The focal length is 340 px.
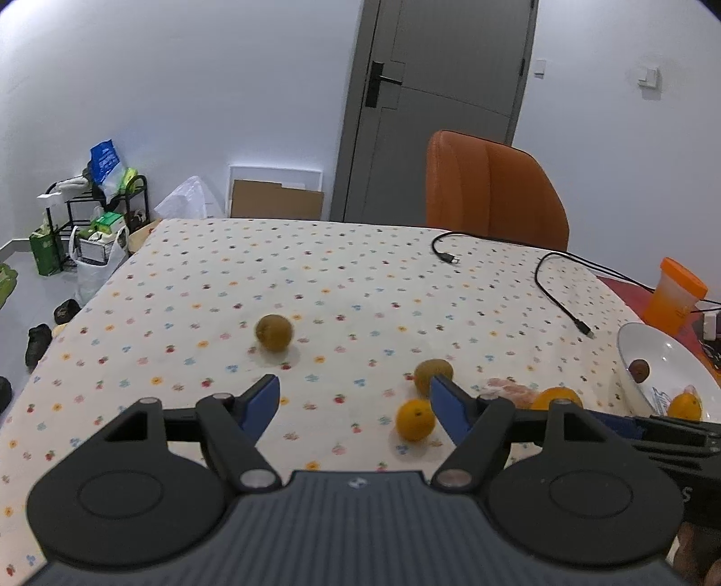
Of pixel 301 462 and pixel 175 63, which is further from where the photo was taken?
pixel 175 63

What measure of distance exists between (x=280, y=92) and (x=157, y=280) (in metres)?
1.39

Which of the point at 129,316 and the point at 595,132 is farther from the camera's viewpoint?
the point at 595,132

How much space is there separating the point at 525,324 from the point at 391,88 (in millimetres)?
1437

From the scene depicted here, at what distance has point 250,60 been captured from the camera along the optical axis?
46.74 inches

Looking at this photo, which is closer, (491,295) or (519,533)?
(519,533)

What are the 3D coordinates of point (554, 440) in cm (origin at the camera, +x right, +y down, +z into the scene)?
(4.9, 3.4, 6.7)

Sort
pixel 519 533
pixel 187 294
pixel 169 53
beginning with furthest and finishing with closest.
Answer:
pixel 169 53
pixel 187 294
pixel 519 533

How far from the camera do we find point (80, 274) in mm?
1178

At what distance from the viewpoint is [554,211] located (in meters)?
0.69

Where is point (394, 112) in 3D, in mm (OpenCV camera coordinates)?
(181, -893, 1402)

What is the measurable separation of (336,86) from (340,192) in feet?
1.75

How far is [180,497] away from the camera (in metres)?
0.05

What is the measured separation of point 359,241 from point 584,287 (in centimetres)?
35.6

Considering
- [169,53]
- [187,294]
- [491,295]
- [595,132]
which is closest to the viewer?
[187,294]

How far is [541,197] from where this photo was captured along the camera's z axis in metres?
0.68

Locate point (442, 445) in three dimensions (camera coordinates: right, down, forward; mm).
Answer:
(53, 90, 191)

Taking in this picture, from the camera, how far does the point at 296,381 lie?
21.8cm

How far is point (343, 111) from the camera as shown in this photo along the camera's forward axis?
138.7 cm

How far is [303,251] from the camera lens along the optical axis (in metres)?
0.37

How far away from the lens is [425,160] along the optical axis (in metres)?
1.55

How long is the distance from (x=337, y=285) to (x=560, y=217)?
659mm

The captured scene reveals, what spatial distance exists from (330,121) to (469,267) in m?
1.30
